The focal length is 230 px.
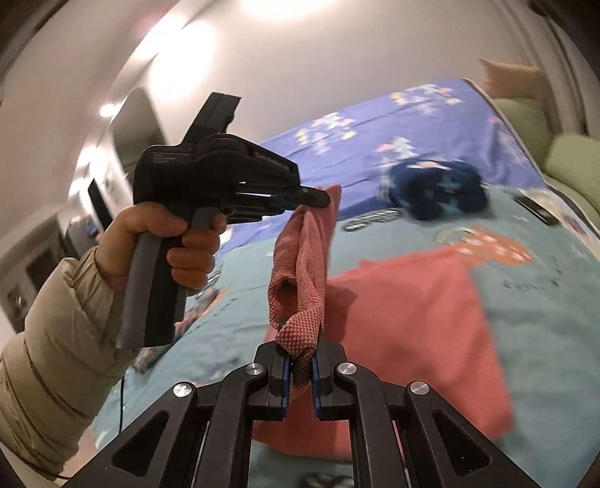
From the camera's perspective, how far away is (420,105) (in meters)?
0.93

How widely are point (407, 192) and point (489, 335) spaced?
34.3 cm

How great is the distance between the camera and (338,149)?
3.583 feet

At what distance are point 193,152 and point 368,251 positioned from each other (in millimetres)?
340

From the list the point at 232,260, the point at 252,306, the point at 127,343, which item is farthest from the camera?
the point at 232,260

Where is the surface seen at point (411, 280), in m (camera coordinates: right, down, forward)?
(0.140, 0.043, 0.269)

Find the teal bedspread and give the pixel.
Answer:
(546, 311)

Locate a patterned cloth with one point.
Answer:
(208, 292)

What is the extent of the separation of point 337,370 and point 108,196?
12.651 feet

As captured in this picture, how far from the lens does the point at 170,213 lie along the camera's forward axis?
0.14 metres

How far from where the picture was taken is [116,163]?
228.1 cm

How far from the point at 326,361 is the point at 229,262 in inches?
29.27

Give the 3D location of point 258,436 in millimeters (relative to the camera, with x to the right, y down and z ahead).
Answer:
(-38, 170, 155)

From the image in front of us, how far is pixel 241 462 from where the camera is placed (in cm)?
3.8

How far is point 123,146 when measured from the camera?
2570 mm

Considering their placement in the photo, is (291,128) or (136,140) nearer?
(291,128)

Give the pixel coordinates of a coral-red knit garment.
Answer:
(405, 300)

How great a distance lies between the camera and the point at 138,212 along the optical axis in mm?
129

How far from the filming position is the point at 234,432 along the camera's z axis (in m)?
0.04

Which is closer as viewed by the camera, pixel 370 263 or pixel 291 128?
pixel 370 263
